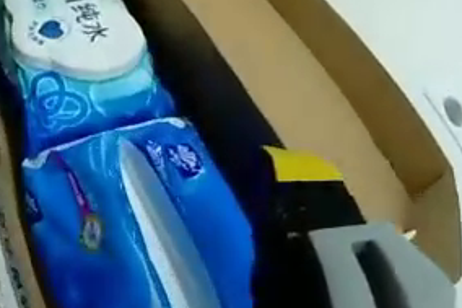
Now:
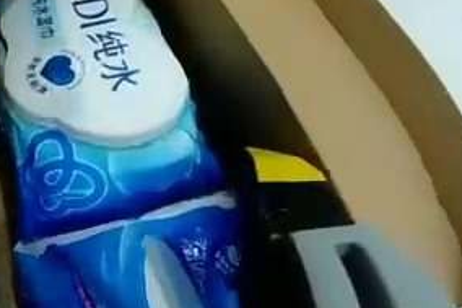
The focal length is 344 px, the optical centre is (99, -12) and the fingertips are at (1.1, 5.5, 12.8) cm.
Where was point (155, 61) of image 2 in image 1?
[120, 22]
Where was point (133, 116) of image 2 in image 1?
[106, 58]
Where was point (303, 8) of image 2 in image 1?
out of view
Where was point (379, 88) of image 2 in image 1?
[313, 55]
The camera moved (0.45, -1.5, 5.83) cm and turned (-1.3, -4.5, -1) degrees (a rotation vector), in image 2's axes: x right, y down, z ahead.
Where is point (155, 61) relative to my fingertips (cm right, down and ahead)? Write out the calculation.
Match in image 1: (120, 22)
Lens distortion: small
With the camera's turn undone = (120, 22) rotated by (1.3, 4.5, 1) degrees = (147, 15)
Shift in y = 15 - 61 = -46 px
Pixels from centre = 15 - (-12) = 27 px
Depth = (focal length × move down - pixels from centre × move ahead) / shift = (344 × (-1.5) - 27 × 5.83) / (-46) = (-516 - 157.41) / (-46) = -673.41 / (-46) = 14.6 cm
Right of the camera = (x - centre x) × depth / focal length = (155 - 99) × 14.6 / 344 = 2.4 cm
Down from the camera = (y - centre y) × depth / focal length = (61 - (-12)) × 14.6 / 344 = 3.1 cm
From the fingertips = (right, down, depth) - fingertips = (2.4, 3.1, 14.6) - (1.1, 5.5, 12.8) = (1.3, -2.4, 1.8) cm
Between the fingers? no
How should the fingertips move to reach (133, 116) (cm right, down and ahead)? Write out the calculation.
Match in image 1: (106, 58)
Lens distortion: too large to triangulate
Depth by eye ≈ 12.2 cm
Right of the camera ≈ 1.3 cm
Down from the camera ≈ 4.8 cm
From the fingertips = (right, down, depth) - fingertips = (1.3, 4.8, 12.2) - (1.1, 5.5, 12.8) = (0.2, -0.7, -0.6) cm
Between the fingers? yes
